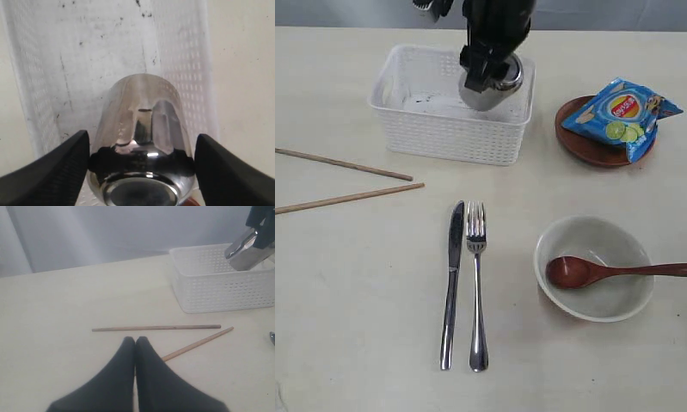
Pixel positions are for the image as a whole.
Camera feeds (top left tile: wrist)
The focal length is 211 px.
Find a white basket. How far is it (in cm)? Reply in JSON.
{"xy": [48, 69], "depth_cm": 22.4}
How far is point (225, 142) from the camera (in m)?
0.307
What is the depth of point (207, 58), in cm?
28.5
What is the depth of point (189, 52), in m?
0.275
